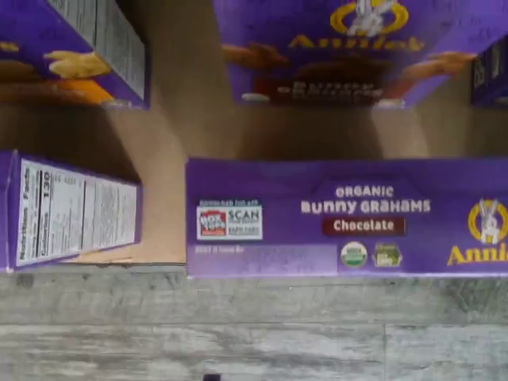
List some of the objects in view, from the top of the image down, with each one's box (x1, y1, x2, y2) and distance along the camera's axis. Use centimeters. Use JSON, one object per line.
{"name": "purple cracker box", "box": [214, 0, 508, 107], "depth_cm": 25.6}
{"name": "purple cracker box", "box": [0, 0, 149, 108], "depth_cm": 25.5}
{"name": "purple cracker box", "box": [0, 151, 142, 272], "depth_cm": 21.5}
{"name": "purple cracker box", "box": [186, 159, 508, 278], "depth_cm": 17.9}

